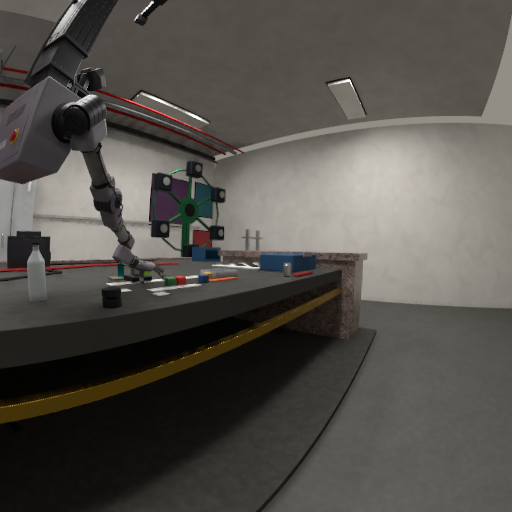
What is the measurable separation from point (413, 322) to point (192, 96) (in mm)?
5466

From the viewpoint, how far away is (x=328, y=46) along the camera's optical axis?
2.423m

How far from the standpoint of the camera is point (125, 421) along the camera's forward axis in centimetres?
102.5

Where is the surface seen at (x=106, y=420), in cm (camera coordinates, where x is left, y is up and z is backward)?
(86.2, -94.9, -98.6)

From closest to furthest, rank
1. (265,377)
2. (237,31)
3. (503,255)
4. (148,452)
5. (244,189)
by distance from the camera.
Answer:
(148,452)
(265,377)
(237,31)
(503,255)
(244,189)

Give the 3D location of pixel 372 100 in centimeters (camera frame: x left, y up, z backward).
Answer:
(-222.8, 297.4, -361.0)

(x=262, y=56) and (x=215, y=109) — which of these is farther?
(x=215, y=109)

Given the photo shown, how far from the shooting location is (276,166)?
6.070 m

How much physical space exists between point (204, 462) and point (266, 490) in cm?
32.4

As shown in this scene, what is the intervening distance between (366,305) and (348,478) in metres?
4.003

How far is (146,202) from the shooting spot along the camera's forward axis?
209.44 inches

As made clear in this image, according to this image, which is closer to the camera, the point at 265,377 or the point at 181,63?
the point at 265,377

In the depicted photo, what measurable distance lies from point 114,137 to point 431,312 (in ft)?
24.279

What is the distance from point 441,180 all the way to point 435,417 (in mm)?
4621

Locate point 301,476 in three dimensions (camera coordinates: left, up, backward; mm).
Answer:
(-213, -1032, -791)

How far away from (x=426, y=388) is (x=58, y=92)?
259.3 centimetres

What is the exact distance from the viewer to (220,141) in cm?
548.6

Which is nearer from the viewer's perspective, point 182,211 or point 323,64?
point 323,64

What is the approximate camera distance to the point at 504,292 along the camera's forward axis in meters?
2.994

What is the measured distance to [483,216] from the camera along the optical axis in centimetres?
328.4

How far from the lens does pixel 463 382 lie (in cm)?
128.7

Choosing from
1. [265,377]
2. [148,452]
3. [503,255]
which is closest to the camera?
[148,452]

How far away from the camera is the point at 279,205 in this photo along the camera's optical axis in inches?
238.06
